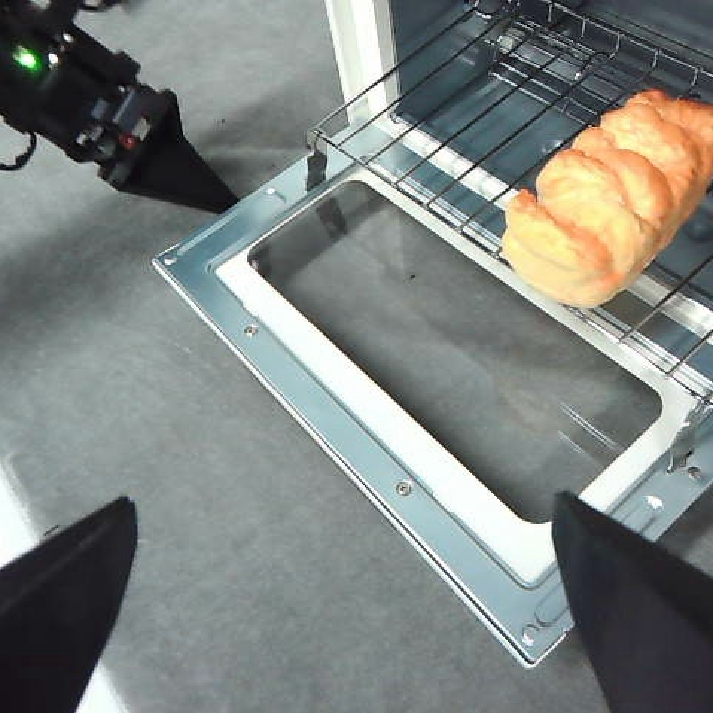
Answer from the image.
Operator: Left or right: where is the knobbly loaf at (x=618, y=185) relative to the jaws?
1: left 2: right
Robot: 2
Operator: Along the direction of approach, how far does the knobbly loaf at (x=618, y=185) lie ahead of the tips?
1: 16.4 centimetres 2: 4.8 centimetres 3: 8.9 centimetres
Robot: 1
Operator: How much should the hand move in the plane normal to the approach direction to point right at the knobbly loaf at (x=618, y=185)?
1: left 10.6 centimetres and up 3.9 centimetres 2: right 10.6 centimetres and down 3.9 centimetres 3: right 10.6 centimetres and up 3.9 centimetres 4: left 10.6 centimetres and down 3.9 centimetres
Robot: 3
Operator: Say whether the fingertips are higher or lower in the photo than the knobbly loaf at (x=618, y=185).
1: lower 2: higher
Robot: 1
